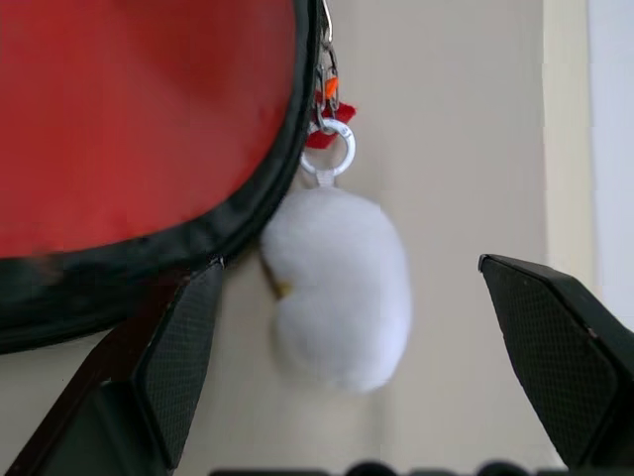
Guess how far the spot at pixel (534, 308) is from the lens. In cm, please. Digits only.
7.9

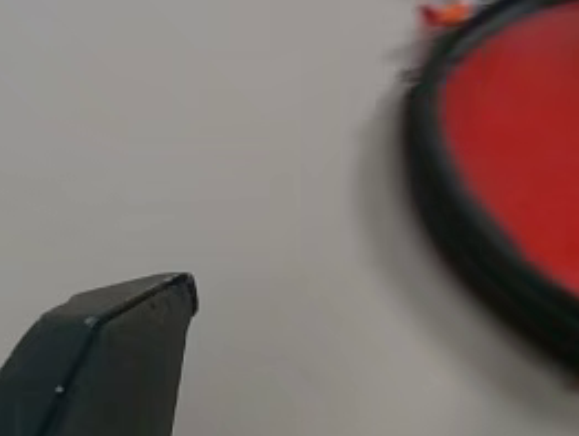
Guess how far the spot at pixel (85, 339) is from the lens. In cm, please. Digits only.
7.7

